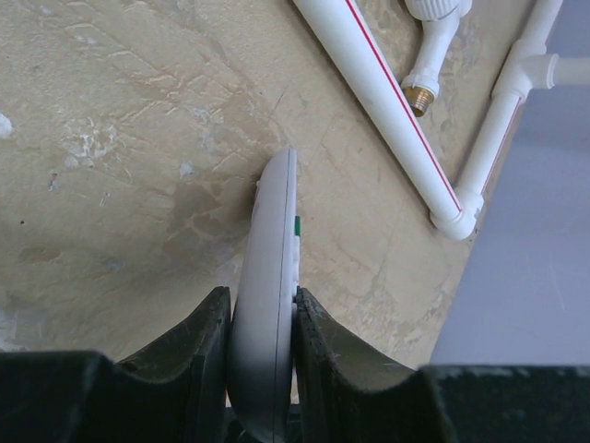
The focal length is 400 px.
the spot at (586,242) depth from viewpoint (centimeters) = 53
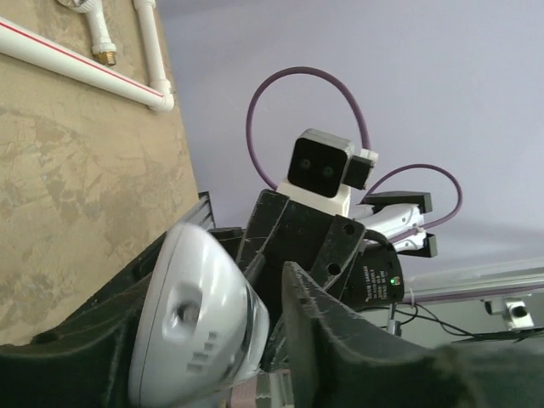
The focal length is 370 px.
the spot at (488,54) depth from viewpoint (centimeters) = 76
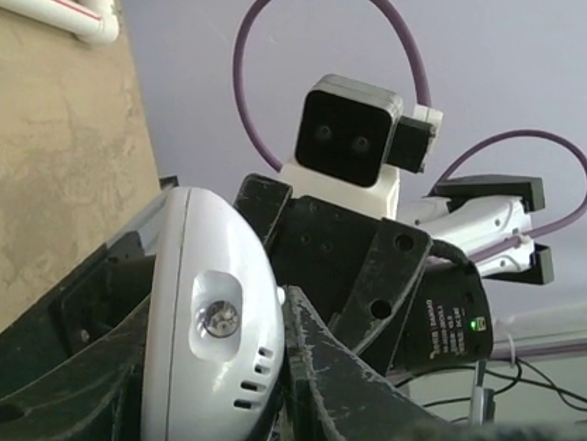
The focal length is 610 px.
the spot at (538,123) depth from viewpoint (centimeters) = 82
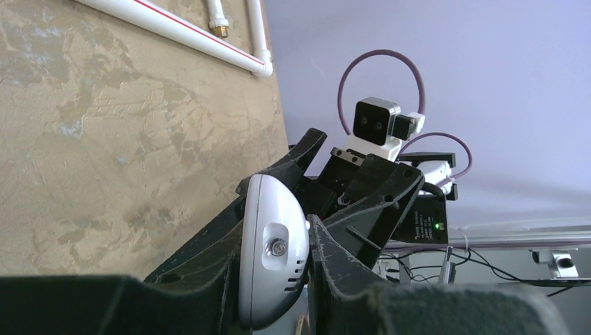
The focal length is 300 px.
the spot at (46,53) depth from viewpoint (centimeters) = 21
